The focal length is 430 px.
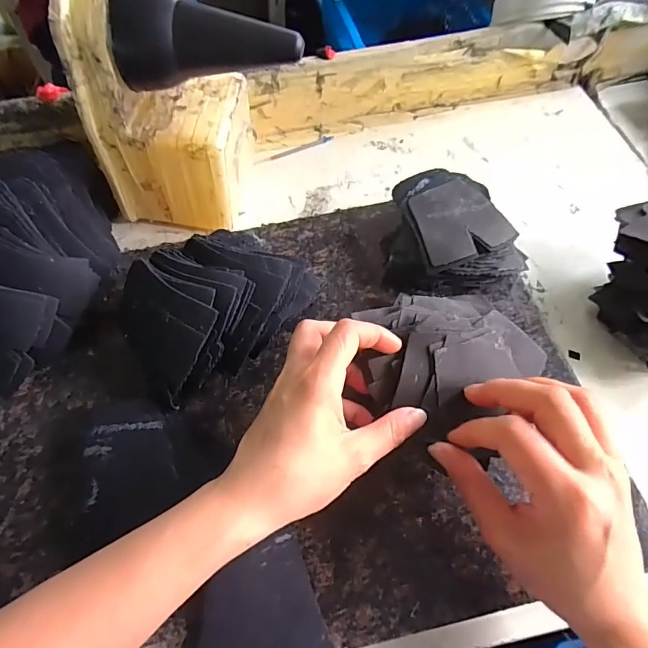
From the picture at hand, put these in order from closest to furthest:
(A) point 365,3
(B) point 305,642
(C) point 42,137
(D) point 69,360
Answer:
(B) point 305,642
(D) point 69,360
(C) point 42,137
(A) point 365,3

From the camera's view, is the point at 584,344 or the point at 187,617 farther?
the point at 584,344

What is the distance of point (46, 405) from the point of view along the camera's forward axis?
34.2 cm

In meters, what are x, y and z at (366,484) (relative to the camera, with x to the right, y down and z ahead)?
(0.031, 0.121, 0.323)

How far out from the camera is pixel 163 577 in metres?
0.201

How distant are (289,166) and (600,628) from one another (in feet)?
1.557

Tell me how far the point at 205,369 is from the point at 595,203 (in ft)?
1.452

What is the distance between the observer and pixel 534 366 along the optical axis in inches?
12.57

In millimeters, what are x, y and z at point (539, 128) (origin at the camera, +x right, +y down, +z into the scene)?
(252, -231, 547)

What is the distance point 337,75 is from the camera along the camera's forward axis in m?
0.494

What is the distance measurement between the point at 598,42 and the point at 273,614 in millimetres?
687

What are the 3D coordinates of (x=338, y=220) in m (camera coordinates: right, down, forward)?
(0.013, -0.103, 0.442)

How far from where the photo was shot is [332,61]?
485 mm

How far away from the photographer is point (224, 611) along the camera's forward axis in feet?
0.900

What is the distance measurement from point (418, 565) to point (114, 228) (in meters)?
0.422

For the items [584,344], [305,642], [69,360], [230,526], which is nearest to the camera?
[230,526]

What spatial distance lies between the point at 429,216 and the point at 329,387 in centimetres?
20.7

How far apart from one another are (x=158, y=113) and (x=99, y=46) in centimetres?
6.5

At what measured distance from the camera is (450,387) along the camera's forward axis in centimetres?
29.2

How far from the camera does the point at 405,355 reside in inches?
11.67

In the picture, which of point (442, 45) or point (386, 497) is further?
point (442, 45)

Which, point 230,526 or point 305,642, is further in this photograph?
point 305,642

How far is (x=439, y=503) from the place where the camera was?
1.054ft
